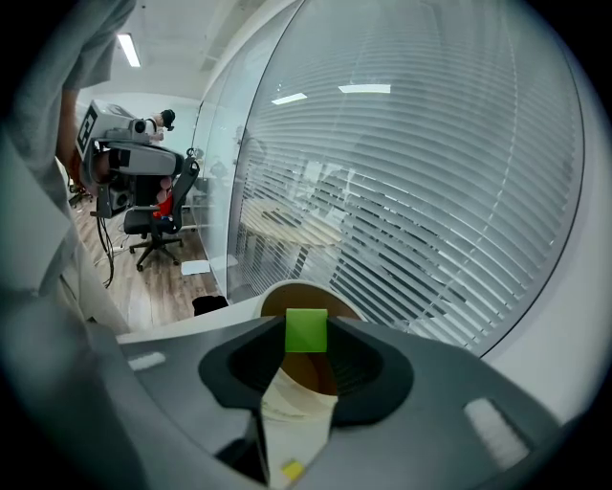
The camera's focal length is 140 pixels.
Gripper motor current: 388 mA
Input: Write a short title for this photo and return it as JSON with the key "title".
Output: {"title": "Gripper Camera View of an Office"}
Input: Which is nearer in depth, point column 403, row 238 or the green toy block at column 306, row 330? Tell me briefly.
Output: The green toy block at column 306, row 330 is in front.
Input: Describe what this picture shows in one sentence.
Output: A gripper's jaws are at a small green block in front of a round, open container, with a glass wall, blinds and an office chair in the background.
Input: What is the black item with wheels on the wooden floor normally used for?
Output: It is an office chair, normally used for sitting at a desk.
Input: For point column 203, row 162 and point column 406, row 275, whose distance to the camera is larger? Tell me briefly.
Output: It would be point column 203, row 162.
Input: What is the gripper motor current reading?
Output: The gripper motor current is 388 mA.
